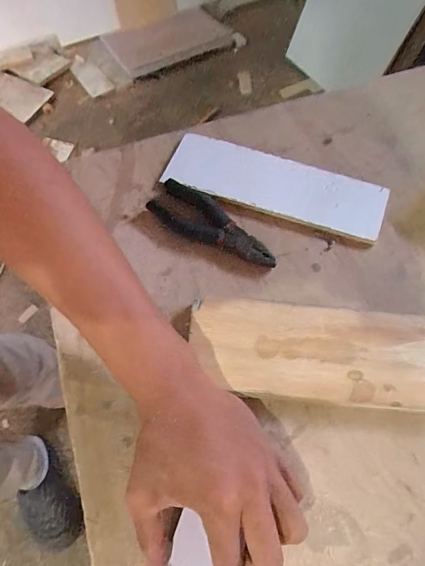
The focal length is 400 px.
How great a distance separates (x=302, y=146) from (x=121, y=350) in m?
0.337

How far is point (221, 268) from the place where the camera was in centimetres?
40.5

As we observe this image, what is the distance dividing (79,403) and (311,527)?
21.5 centimetres

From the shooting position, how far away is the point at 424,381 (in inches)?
13.20

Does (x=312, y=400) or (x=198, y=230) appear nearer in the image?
(x=312, y=400)

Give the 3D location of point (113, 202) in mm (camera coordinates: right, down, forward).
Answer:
(-112, -91, 455)

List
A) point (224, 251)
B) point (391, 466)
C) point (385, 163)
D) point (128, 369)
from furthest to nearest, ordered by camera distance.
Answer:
point (385, 163), point (224, 251), point (391, 466), point (128, 369)

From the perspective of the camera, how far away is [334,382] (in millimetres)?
335

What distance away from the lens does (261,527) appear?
10.07 inches

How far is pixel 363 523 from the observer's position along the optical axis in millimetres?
307

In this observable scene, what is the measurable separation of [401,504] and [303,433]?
0.288 ft

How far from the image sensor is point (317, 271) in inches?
15.75

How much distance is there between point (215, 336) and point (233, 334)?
0.63 inches

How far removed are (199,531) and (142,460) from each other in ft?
0.238

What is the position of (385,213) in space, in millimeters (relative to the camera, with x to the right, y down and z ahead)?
(182, -74, 424)

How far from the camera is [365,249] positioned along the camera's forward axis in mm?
409

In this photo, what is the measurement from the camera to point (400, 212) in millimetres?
426

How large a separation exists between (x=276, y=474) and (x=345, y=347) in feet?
0.411

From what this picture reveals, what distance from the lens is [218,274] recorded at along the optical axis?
404mm

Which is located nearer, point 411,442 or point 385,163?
point 411,442

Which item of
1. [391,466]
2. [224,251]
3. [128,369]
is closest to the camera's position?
[128,369]

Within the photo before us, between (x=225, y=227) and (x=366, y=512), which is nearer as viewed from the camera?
(x=366, y=512)

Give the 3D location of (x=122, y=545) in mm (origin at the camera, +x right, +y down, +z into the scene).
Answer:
(-68, 199, 306)
